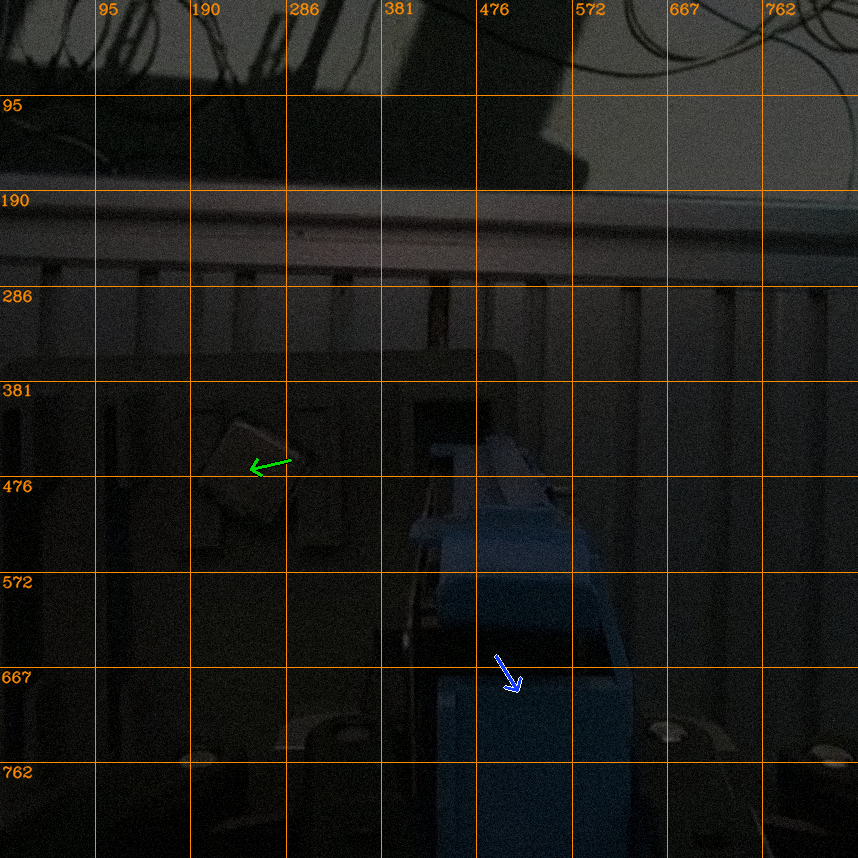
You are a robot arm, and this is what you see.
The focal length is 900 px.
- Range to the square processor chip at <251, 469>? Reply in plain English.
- 34.7 cm or so.
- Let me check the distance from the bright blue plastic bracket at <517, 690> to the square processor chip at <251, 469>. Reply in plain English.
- I'd say 25.8 cm.
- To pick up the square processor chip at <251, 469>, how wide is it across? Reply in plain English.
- 3.7 cm, roughly.
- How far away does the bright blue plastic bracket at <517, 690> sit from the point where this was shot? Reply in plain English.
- 10.3 cm, roughly.
